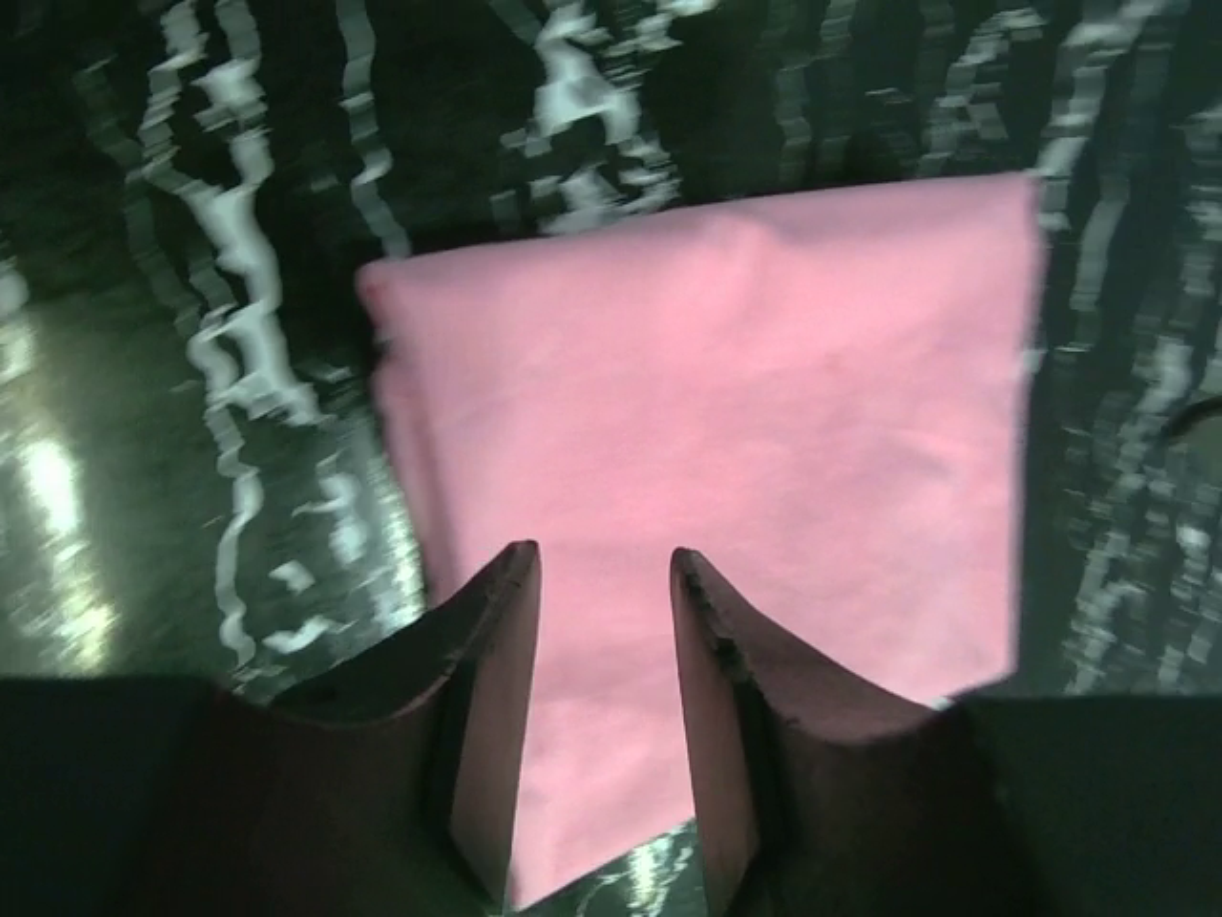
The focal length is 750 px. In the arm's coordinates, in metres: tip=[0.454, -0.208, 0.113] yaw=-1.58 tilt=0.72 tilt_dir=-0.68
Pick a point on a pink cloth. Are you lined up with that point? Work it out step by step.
Pink cloth: at (770, 383)
Spot straight below the gripper: (490, 465)
Gap right in the image ~ 0.098 m
Gap up in the image ~ 0.013 m
Image right, in the arm's axes = (cos(yaw), sin(yaw)) = (cos(-1.58), sin(-1.58)) = (-0.009, -1.000)
Image up, in the arm's axes = (-sin(yaw), cos(yaw)) = (1.000, -0.009)
Move = gap right * image right + gap up * image up = 0.098 * (-0.009, -1.000) + 0.013 * (1.000, -0.009) = (0.012, -0.098) m
Target = tip + move = (0.454, -0.208) + (0.012, -0.098) = (0.466, -0.306) m
Distance to move = sqrt(0.012**2 + (-0.098)**2) = 0.099 m
Lined up (within 0.02 m)? 0.099 >= 0.02, so no
